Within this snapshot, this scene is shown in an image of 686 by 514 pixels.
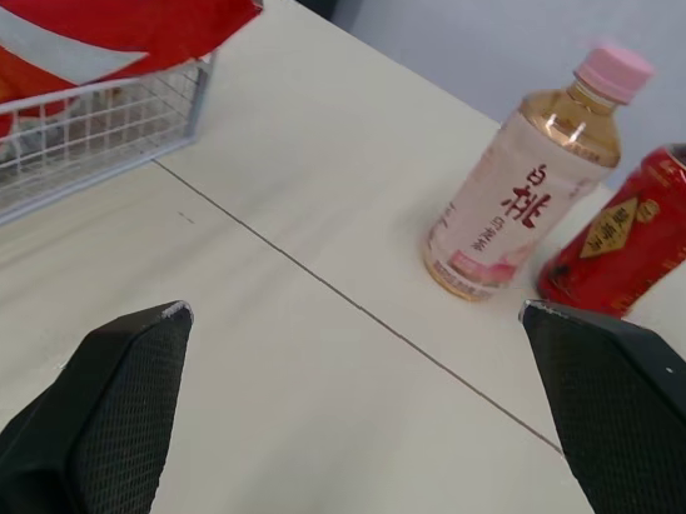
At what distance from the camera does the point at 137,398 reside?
70 millimetres

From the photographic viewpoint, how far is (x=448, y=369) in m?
0.290

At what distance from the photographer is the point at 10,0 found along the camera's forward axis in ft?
0.586

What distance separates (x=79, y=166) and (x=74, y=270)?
0.082 meters

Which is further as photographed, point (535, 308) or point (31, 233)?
point (31, 233)

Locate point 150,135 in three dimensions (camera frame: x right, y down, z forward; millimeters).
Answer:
(-137, -86, 344)

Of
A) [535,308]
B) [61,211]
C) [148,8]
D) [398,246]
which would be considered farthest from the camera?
[398,246]

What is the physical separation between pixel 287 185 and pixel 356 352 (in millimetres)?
141

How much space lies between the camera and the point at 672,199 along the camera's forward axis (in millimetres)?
279

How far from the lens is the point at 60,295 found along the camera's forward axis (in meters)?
0.240

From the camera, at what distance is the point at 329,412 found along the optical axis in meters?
0.237

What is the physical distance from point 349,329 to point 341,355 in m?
0.022

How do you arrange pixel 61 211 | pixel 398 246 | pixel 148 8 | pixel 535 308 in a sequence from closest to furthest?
pixel 535 308
pixel 148 8
pixel 61 211
pixel 398 246

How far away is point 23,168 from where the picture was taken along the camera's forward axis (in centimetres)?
28.0

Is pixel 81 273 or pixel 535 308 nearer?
pixel 535 308

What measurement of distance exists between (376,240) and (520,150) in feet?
0.397

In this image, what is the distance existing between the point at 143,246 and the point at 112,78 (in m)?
0.091

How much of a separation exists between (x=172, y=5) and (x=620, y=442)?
0.789ft

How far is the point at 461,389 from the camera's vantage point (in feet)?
0.924

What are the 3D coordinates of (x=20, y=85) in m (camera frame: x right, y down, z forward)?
(-0.141, -0.075, 0.208)

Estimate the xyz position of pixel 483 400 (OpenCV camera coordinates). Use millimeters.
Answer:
(80, 82, 280)

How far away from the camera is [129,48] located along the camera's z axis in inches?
8.92

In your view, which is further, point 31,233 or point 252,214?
point 252,214
